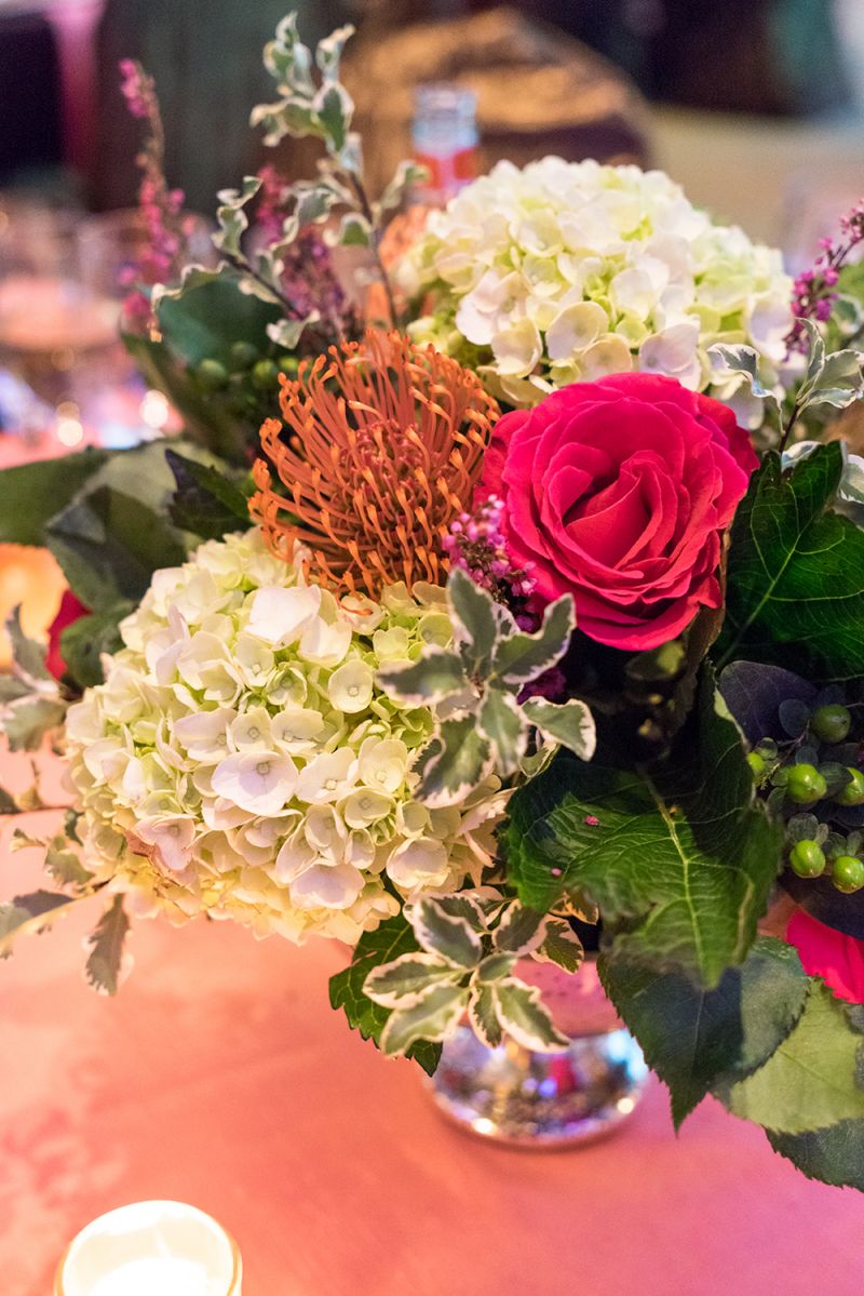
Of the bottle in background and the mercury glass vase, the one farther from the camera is the bottle in background.
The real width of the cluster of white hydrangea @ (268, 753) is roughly 12 cm.
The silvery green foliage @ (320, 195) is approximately 6 cm in width.
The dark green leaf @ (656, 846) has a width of 8 cm.
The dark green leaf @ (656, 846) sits 48 cm from the camera.
